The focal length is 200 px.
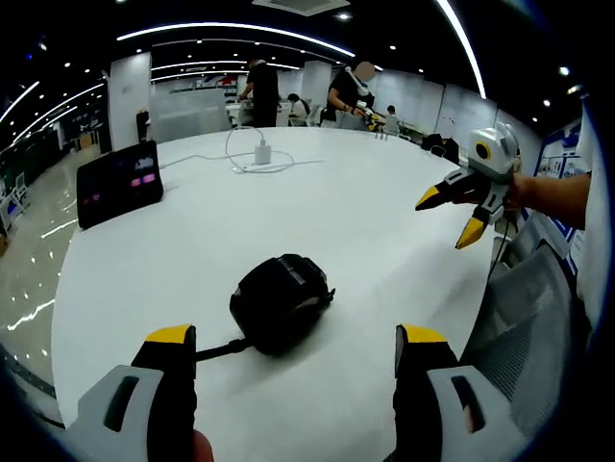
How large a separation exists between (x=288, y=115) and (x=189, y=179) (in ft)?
10.428

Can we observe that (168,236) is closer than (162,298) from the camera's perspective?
No

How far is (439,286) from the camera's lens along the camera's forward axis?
0.263 meters

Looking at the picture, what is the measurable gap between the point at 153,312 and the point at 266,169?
1.459ft

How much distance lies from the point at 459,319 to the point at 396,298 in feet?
0.388

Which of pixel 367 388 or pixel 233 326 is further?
pixel 233 326

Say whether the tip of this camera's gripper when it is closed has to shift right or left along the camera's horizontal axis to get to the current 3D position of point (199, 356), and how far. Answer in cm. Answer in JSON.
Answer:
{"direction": "left", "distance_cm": 10.3}

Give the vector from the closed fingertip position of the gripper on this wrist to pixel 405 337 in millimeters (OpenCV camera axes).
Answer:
(50, -5, -31)

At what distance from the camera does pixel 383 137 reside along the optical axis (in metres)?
1.507

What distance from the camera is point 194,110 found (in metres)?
0.853

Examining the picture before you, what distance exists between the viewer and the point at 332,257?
294mm

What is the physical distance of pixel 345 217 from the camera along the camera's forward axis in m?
0.383

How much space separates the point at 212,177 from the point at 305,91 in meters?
6.216

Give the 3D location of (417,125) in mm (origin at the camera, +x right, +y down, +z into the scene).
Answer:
(3252, -3007, 4414)

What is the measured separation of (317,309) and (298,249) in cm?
12.9

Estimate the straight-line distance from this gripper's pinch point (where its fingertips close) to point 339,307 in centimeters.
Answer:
12.5

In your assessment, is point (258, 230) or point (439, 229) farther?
point (439, 229)

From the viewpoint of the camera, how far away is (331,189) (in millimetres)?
480

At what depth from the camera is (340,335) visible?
199 millimetres

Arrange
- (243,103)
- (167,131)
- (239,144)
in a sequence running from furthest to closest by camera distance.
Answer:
1. (243,103)
2. (167,131)
3. (239,144)

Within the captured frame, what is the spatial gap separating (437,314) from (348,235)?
0.197 metres

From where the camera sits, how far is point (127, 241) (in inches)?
10.14

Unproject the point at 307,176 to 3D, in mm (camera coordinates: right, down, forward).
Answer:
(17, -150, 525)

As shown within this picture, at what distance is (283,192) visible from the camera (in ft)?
1.424

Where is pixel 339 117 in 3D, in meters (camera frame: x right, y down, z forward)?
(0.305, -0.919, 1.415)

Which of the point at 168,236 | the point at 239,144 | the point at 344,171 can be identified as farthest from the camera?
the point at 239,144

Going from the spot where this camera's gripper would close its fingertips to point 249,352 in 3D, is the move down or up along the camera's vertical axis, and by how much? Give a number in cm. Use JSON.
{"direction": "down", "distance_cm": 6.1}
